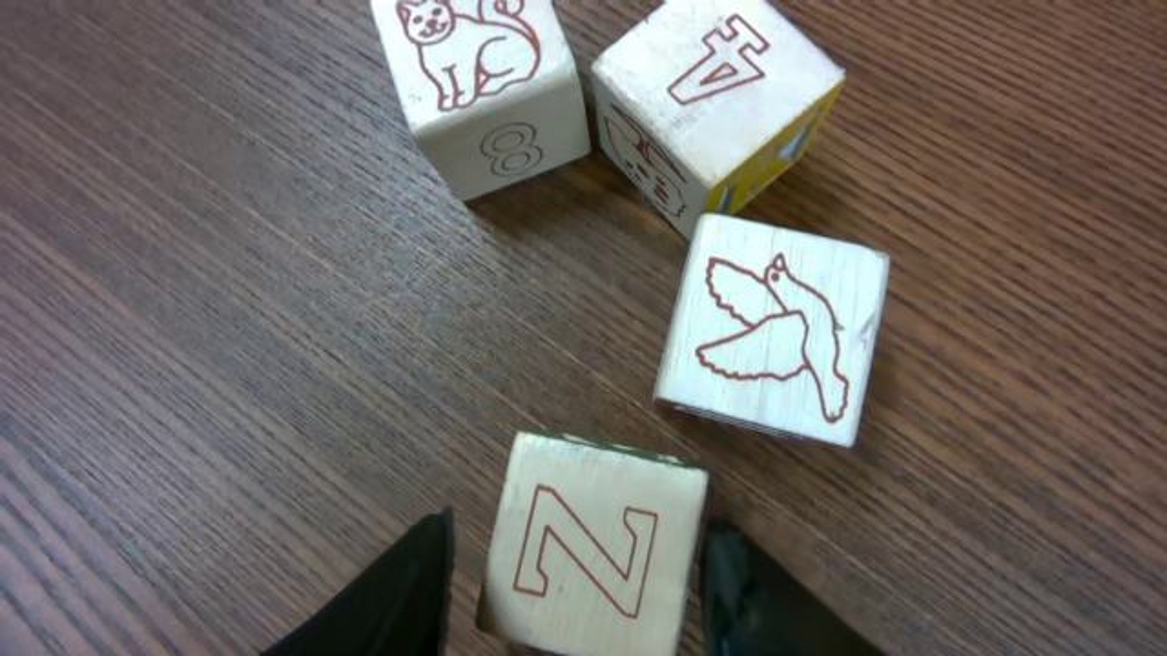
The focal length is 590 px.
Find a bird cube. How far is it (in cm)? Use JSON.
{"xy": [772, 328], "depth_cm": 8.8}
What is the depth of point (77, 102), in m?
0.14
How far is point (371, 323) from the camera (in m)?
0.13
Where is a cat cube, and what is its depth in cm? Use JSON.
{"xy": [478, 90], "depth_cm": 9.9}
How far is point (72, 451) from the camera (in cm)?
12.9
